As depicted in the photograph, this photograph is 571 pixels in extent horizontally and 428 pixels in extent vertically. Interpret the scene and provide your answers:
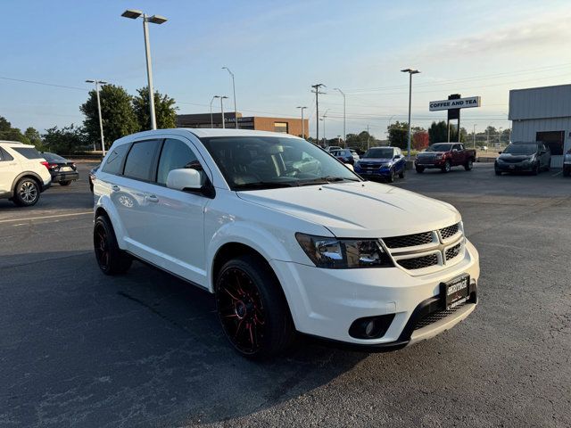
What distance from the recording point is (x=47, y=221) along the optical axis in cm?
1038

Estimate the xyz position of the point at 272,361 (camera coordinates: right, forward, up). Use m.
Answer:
(-0.10, 3.36, -1.14)

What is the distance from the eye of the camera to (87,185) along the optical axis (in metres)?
20.7

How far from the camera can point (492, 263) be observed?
6.02 meters

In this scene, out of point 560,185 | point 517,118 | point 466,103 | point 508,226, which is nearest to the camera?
point 508,226

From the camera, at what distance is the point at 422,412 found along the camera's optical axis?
272cm

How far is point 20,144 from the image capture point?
529 inches

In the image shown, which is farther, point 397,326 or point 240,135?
point 240,135

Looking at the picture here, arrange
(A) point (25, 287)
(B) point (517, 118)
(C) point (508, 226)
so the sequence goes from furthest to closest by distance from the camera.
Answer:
(B) point (517, 118)
(C) point (508, 226)
(A) point (25, 287)

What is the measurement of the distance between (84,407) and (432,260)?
8.21 feet

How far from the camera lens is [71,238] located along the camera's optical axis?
8242 mm

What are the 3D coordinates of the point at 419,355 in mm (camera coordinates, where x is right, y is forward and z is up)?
(1063, 3449, -1120)

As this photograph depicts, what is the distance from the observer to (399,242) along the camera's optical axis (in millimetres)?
2865

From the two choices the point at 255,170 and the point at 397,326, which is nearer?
the point at 397,326

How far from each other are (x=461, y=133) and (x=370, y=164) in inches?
2362

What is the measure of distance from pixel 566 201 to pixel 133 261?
489 inches

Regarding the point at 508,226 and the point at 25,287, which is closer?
the point at 25,287

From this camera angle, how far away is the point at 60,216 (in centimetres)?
1123

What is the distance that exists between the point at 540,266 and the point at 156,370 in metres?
5.13

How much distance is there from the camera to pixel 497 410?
8.94 feet

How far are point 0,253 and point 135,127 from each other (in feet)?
150

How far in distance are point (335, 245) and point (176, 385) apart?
151 centimetres

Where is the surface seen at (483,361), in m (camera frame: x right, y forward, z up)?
(1.52, 3.34, -1.13)
